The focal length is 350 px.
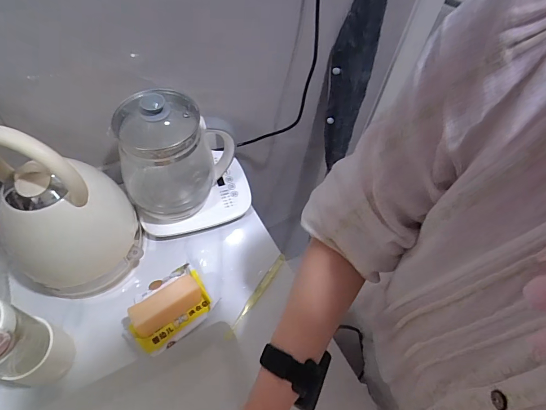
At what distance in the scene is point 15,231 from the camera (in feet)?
1.561

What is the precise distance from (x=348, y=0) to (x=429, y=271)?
59.9cm

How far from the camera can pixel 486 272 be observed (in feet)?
0.814

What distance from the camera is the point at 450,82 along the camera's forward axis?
0.237 metres

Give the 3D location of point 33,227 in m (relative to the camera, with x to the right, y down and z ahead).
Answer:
(-0.351, 0.033, 0.479)

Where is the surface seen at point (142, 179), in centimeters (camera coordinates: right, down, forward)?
(-20.3, -4.0, 52.4)

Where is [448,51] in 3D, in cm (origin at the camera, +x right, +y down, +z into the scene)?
(11.2, -9.9, 23.8)

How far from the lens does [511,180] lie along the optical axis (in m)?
0.219

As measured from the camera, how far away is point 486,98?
0.220m

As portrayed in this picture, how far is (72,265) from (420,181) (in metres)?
0.483

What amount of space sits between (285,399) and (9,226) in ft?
1.464

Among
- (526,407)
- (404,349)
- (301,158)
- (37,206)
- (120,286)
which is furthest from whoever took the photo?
(301,158)

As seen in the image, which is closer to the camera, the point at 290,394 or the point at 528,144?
the point at 528,144

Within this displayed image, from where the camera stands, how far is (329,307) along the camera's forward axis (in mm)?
385

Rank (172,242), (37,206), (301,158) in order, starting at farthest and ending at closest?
(301,158) → (172,242) → (37,206)

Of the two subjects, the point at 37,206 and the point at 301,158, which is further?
the point at 301,158

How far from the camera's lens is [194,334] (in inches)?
20.49

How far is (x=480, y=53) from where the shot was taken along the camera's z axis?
22.1 centimetres

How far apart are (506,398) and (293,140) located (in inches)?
28.12

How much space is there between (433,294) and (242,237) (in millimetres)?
395

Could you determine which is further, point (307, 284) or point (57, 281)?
point (57, 281)

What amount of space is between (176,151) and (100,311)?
0.285 m

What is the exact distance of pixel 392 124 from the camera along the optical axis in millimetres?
283
